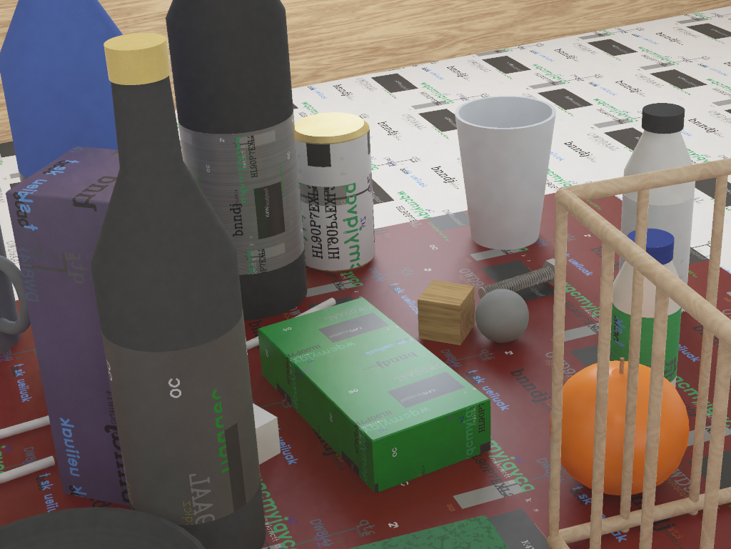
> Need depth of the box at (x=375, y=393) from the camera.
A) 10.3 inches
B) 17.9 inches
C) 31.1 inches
C
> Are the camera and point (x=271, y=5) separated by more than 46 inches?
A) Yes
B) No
B
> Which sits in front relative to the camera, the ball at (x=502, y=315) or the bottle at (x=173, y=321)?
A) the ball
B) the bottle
B
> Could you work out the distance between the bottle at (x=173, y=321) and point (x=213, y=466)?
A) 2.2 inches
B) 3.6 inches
B
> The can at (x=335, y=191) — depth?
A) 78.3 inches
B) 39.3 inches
B
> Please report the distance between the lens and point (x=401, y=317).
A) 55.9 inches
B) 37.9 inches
B
